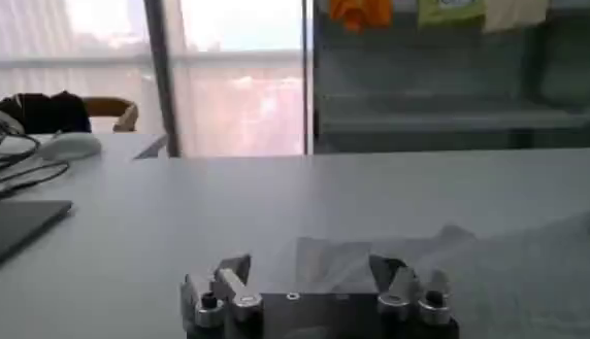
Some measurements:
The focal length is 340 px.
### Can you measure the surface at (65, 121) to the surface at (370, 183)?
148.8 cm

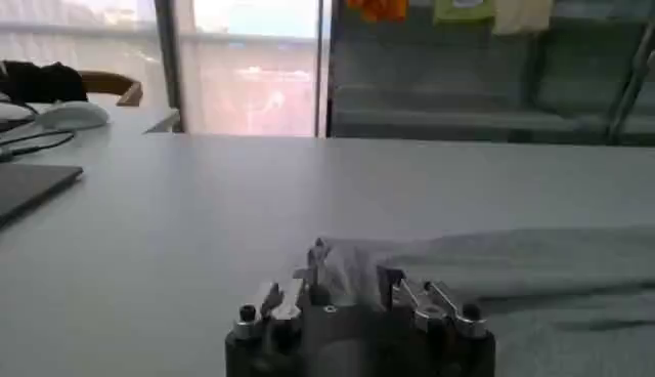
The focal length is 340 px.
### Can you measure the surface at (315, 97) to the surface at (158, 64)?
76.2 cm

